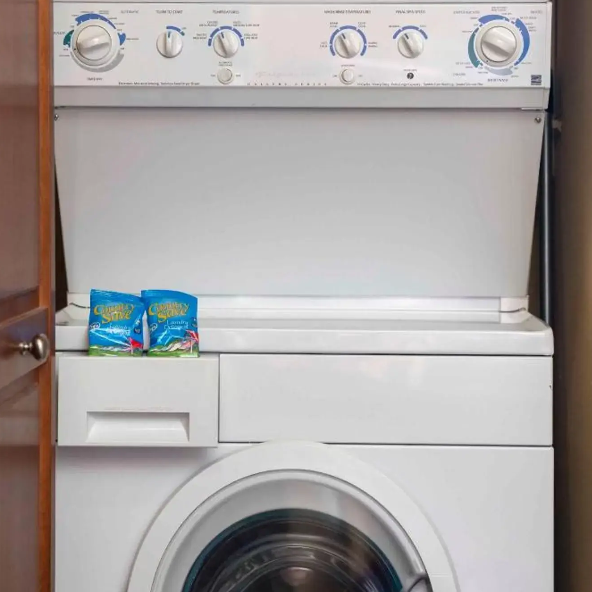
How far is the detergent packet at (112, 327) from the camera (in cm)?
174.4
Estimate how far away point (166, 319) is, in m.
1.744
